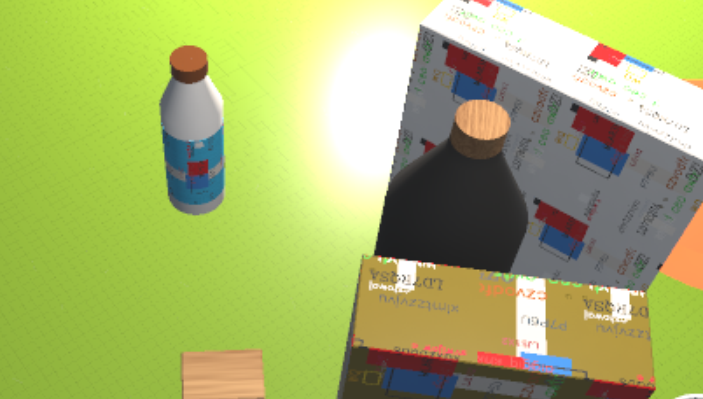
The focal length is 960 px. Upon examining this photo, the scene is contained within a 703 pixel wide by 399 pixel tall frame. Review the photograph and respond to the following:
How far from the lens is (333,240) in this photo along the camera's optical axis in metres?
0.868

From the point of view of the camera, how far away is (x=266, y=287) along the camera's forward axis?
0.829 meters

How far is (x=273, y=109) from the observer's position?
96.3cm

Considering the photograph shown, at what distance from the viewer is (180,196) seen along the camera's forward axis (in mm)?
855

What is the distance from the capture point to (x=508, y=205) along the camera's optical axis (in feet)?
1.877

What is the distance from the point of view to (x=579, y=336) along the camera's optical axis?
536 mm

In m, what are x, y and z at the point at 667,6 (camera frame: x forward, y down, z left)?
(1.111, -0.209, -0.341)

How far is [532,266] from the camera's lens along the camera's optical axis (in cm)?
72.6

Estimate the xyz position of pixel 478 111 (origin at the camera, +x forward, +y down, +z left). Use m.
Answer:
(0.545, -0.048, -0.069)

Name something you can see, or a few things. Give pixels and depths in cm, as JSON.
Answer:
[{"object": "box", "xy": [481, 396], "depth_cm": 54.6}]

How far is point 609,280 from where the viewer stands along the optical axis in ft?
2.261

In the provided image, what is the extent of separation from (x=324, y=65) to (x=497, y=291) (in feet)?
1.668
